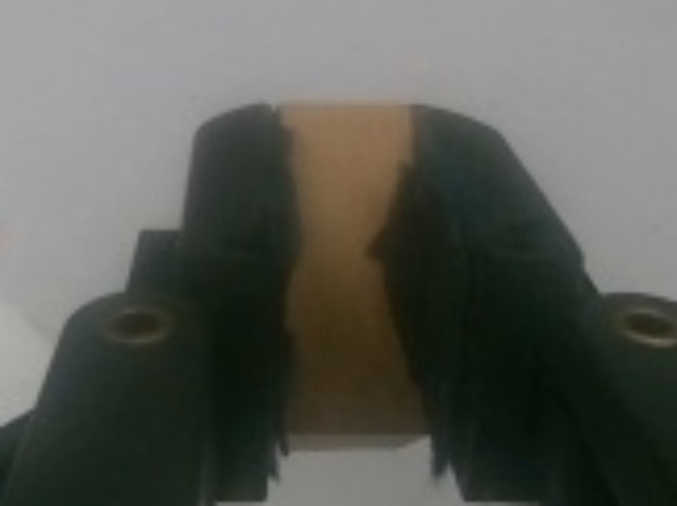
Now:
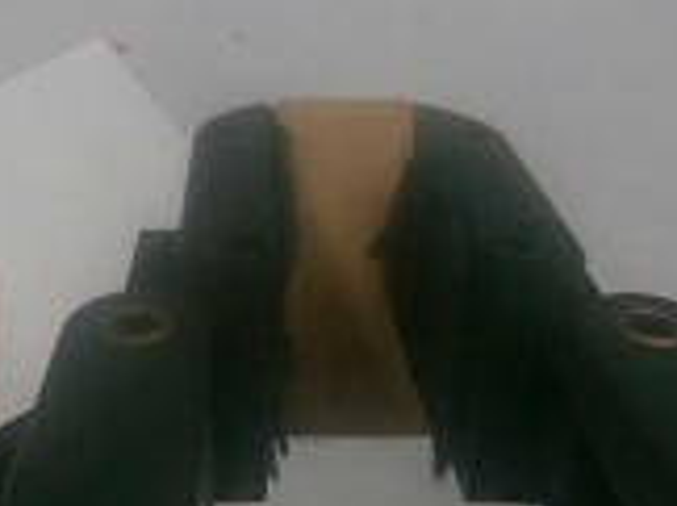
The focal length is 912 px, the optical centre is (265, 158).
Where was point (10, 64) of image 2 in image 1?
out of view
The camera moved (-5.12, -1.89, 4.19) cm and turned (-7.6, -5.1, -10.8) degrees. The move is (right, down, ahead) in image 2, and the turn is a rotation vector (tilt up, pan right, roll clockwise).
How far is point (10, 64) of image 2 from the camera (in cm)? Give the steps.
Match in image 1: out of view, so can't triangulate
Estimated depth ≈ 23.7 cm
